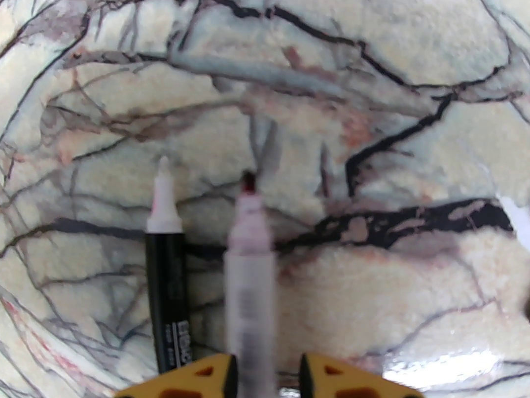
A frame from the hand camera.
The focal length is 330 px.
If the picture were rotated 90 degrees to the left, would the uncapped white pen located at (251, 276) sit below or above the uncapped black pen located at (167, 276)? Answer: above
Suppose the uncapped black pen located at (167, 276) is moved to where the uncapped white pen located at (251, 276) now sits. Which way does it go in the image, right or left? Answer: right
